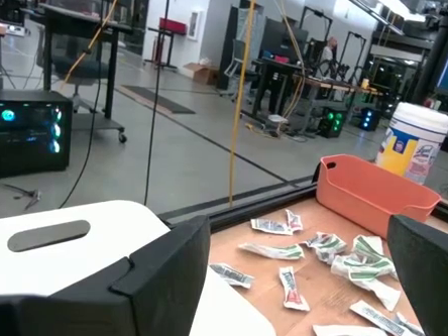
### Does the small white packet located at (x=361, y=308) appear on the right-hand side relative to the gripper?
yes

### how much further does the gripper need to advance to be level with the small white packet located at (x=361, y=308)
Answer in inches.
7.1

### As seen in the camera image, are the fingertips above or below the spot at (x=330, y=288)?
above

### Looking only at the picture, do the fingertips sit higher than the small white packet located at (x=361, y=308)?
yes

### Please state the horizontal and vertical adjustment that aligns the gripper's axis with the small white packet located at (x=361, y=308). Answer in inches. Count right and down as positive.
(3.6, 8.0)

